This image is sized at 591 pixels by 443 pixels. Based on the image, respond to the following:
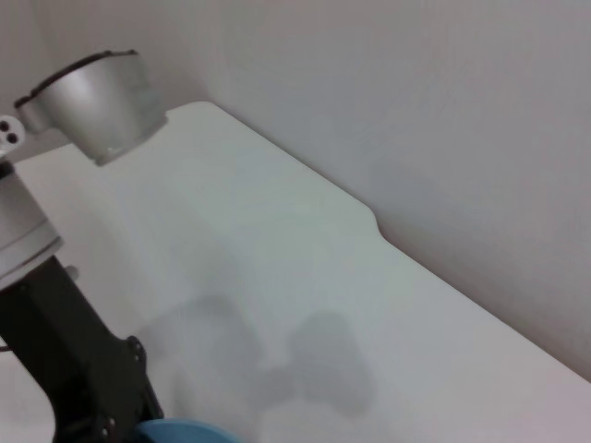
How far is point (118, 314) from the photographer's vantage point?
502mm

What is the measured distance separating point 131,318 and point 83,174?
0.276 meters

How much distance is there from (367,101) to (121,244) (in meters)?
0.290

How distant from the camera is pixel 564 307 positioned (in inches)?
18.24

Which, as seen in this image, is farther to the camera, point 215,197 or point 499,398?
point 215,197

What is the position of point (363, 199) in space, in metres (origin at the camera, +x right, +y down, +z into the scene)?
(0.069, -0.026, 0.623)

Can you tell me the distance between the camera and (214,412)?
0.415 metres

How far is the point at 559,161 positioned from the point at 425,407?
0.202m

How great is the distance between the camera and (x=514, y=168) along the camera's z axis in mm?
440

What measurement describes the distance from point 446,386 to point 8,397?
0.337 meters

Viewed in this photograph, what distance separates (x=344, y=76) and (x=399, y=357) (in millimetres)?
279

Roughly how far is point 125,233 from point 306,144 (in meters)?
0.233

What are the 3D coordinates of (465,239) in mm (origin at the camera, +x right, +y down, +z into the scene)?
(152, 15, 520)

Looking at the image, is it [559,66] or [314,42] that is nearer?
[559,66]

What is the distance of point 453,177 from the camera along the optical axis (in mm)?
497

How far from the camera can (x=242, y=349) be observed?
18.10 inches

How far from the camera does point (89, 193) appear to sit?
66.4cm

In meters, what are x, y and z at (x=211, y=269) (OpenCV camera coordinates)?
(-0.088, 0.045, 0.541)

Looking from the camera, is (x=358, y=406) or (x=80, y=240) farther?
(x=80, y=240)

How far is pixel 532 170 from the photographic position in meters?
0.428

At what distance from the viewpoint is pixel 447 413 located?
0.401 m
